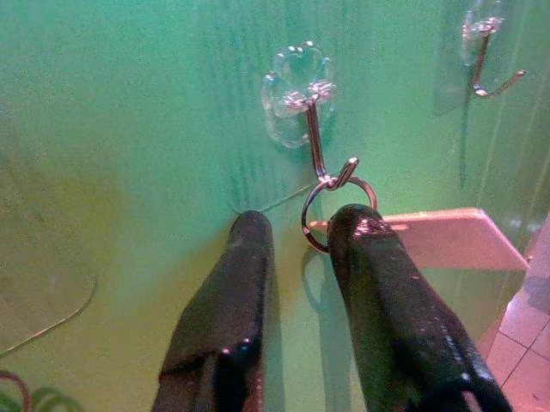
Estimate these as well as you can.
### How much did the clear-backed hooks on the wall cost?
Can't tell from the photo

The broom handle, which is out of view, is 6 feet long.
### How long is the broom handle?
6 feet

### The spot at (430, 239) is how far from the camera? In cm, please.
10.3 cm.

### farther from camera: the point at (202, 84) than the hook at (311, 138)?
No.

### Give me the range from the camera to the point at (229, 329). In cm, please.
6.1 cm.

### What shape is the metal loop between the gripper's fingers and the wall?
A round ring

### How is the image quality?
The image is grainy and somewhat soft, with a strong colour tint.

